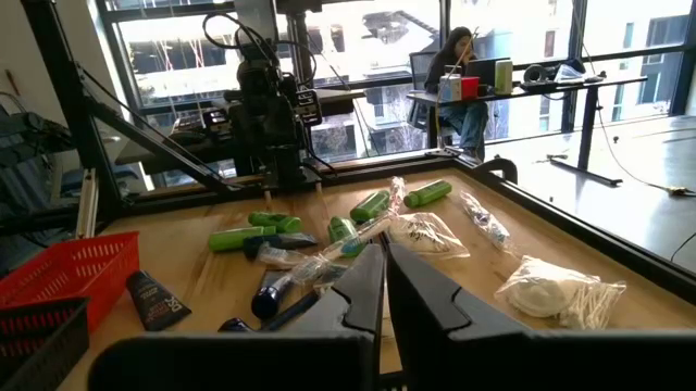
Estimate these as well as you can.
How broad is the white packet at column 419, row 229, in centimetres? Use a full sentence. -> The white packet at column 419, row 229 is roughly 9.3 centimetres across.
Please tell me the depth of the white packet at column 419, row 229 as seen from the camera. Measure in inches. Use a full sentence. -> The white packet at column 419, row 229 sits 18.6 inches from the camera.
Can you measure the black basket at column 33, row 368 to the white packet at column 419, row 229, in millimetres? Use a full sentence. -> The actual distance between the black basket at column 33, row 368 and the white packet at column 419, row 229 is close to 405 millimetres.
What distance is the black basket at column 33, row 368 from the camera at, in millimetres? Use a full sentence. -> In camera coordinates, the black basket at column 33, row 368 has a depth of 277 millimetres.
